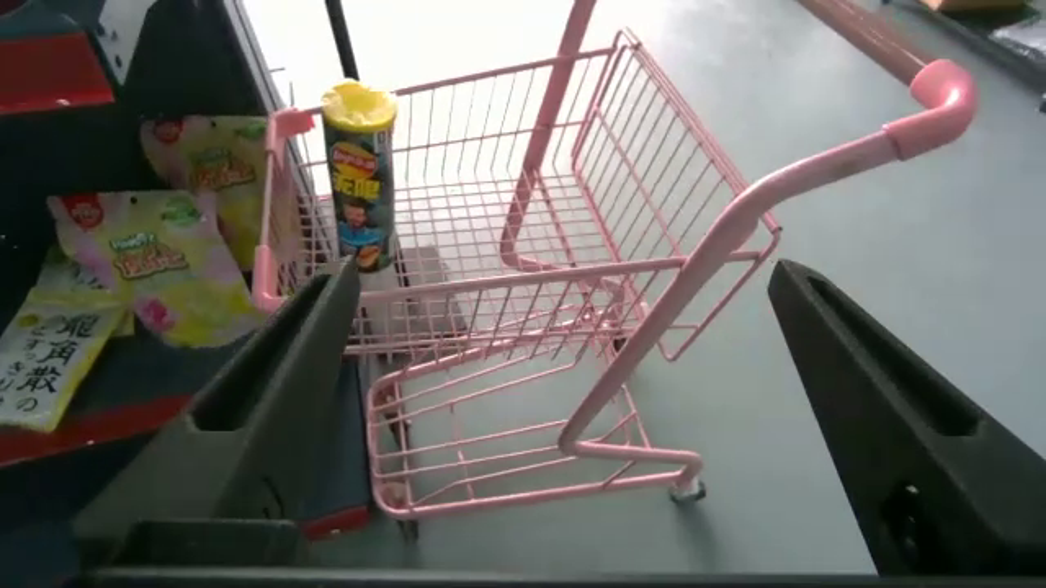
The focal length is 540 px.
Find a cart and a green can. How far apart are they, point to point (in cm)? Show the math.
Cart: pixel (768, 188), depth: about 40.1 cm
Green can: pixel (360, 172), depth: about 52.2 cm
Offset in the image plane: about 34.4 cm
Depth offset = 52.2 - 40.1 = 12.1 cm
Distance = sqrt(offset in the image plane^2 + depth offset^2) = sqrt(34.4^2 + 12.1^2) = 36.5 cm
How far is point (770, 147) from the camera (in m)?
1.902
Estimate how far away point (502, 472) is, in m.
1.077
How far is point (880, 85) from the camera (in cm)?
215.1
